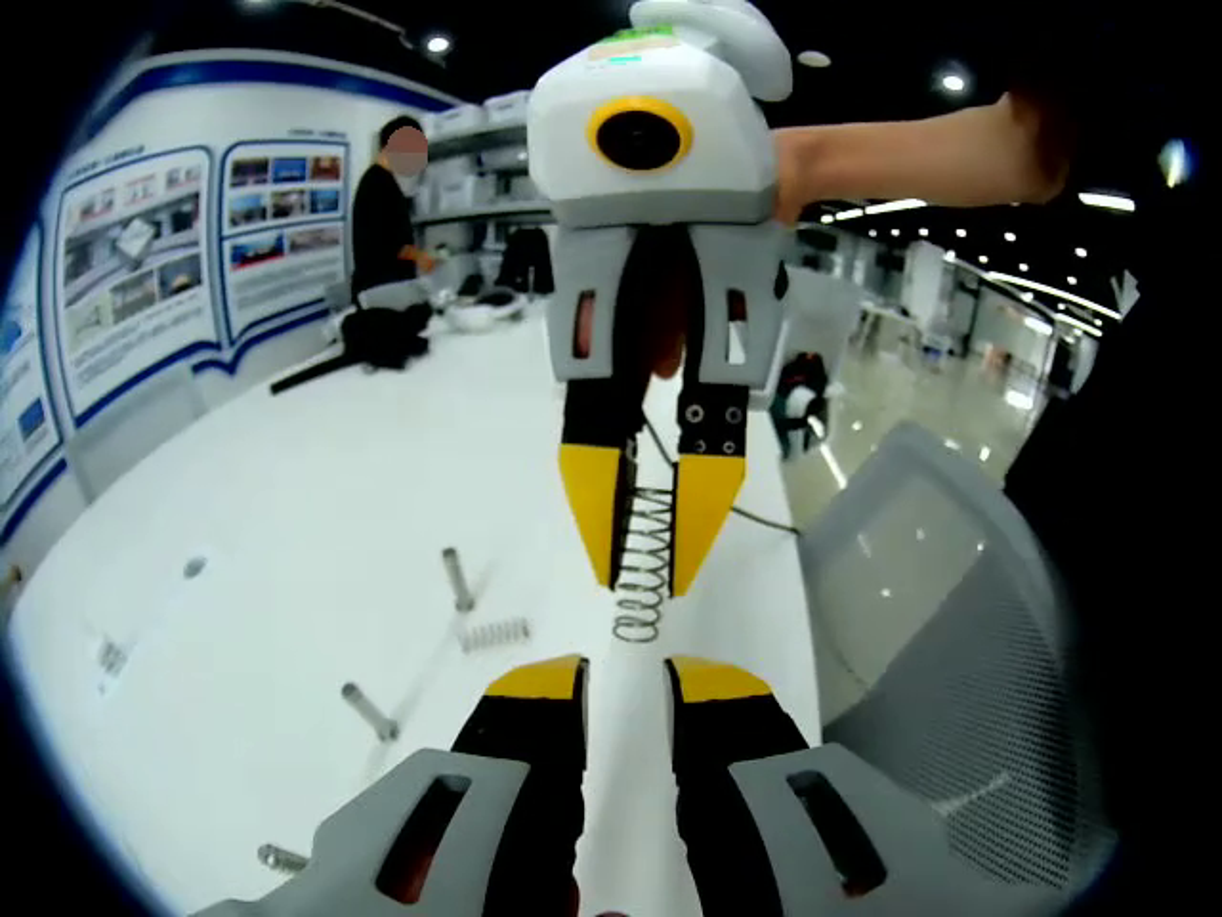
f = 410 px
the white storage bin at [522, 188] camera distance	3364 millimeters
